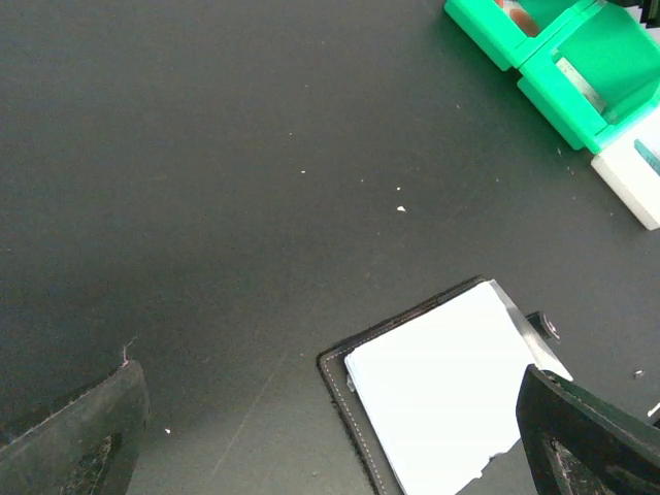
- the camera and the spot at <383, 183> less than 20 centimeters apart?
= no
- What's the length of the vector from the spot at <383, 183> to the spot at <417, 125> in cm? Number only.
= 8.0
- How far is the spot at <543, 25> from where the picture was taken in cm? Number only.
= 51.1
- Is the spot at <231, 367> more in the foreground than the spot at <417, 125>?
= yes
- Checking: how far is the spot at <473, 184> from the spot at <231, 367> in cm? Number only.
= 25.4
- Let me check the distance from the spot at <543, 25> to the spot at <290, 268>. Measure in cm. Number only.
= 49.6
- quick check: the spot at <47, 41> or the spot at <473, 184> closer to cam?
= spot at <47, 41>
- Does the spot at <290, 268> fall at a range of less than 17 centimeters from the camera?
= no
